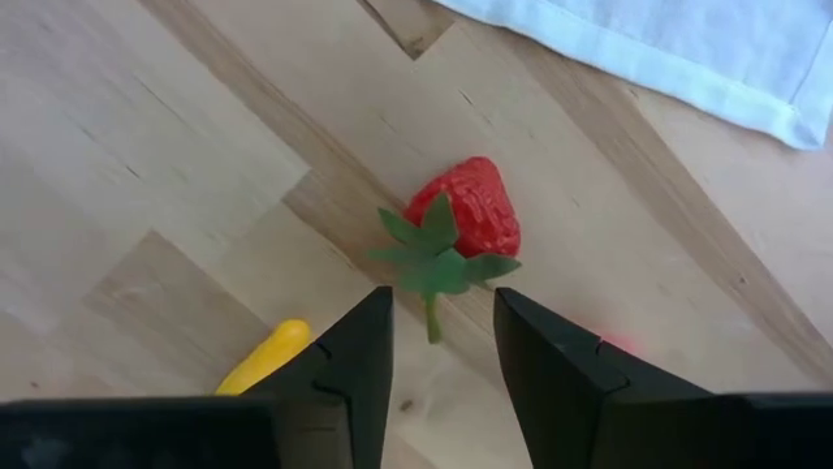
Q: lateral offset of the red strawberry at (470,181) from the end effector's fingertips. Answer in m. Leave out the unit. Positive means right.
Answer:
0.006
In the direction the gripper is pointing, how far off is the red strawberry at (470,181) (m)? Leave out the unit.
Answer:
0.025
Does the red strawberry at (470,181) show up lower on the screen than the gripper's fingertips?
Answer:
no
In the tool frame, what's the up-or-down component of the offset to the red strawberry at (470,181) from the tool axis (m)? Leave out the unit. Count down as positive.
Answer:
-0.026
